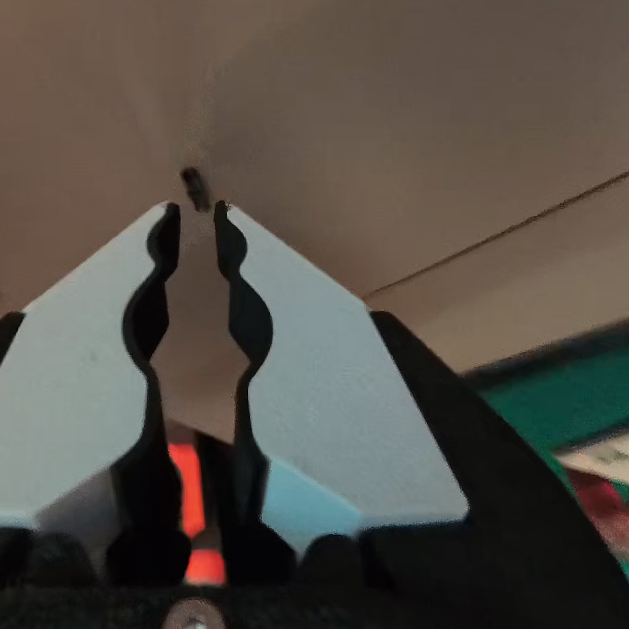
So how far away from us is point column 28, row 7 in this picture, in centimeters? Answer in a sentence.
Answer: Point column 28, row 7 is at a depth of 10.9 cm.
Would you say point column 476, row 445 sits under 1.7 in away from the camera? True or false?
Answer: False
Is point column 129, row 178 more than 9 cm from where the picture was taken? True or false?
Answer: True
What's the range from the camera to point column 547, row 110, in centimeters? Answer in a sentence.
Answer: Seen from the camera, point column 547, row 110 lies at a depth of 17.4 cm.
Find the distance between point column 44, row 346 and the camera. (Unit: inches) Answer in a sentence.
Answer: The estimated depth of point column 44, row 346 from the camera is 3.2 in.
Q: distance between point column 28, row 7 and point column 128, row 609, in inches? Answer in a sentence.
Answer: As the crow flies, point column 28, row 7 to point column 128, row 609 is 5.0 in.
